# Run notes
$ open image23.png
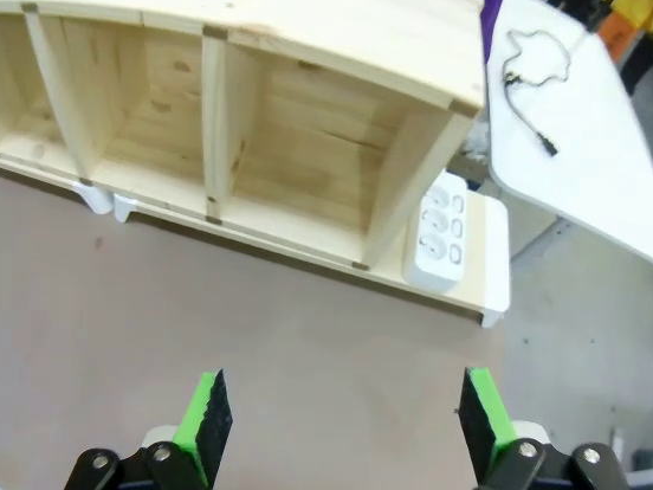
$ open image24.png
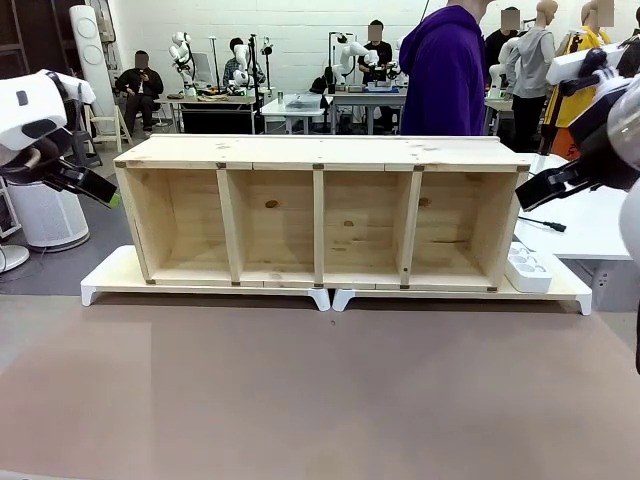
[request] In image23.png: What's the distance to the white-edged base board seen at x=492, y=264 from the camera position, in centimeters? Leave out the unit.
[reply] 58.8
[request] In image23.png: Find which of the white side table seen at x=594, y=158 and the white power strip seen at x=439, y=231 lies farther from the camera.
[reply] white side table
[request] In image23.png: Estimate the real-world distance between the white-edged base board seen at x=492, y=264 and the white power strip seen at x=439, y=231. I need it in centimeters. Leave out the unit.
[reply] 11.3
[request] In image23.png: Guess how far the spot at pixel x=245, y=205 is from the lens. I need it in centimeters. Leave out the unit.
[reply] 52.3
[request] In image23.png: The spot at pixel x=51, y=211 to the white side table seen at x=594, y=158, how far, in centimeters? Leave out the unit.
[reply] 115.8
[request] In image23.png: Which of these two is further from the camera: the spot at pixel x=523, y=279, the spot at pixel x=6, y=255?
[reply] spot at pixel x=523, y=279
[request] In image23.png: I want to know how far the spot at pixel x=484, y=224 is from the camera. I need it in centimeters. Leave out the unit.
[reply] 62.5
